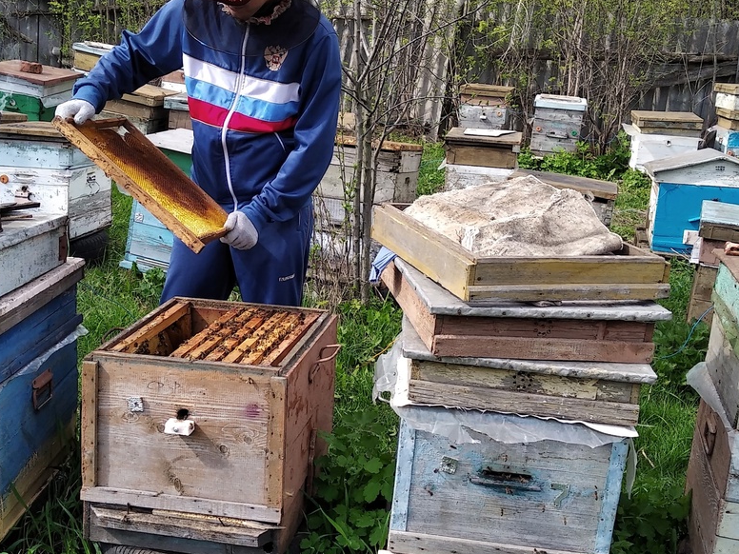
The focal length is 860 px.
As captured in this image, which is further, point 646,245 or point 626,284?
point 646,245

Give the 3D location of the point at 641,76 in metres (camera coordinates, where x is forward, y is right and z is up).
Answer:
(10.91, 3.53, 2.60)

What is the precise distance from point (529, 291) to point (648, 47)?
9.35 metres

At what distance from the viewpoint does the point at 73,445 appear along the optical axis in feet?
9.99

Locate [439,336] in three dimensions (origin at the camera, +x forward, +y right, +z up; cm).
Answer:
(225, 18, -15)

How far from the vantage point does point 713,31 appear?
457 inches

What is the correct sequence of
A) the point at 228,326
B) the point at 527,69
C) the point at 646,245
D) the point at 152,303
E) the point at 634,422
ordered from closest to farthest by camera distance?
the point at 634,422 → the point at 228,326 → the point at 152,303 → the point at 646,245 → the point at 527,69

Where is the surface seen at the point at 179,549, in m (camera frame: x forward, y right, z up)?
(2.41, -0.51, -0.73)

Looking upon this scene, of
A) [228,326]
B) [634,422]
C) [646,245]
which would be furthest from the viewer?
[646,245]

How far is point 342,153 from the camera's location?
15.9 ft

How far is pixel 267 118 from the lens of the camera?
2866 mm

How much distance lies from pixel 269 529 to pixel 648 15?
9.45 meters

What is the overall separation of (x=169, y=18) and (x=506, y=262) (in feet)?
4.98

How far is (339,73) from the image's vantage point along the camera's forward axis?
286 centimetres

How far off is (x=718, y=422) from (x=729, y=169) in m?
3.58

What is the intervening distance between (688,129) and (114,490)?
23.6ft

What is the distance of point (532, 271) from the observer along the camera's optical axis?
2.24m

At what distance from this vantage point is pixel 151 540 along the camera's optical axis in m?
2.42

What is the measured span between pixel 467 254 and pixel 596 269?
35cm

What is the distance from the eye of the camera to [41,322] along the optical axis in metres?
2.72

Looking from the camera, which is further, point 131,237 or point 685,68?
point 685,68

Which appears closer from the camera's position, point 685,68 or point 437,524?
point 437,524

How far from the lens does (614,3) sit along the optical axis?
32.6ft
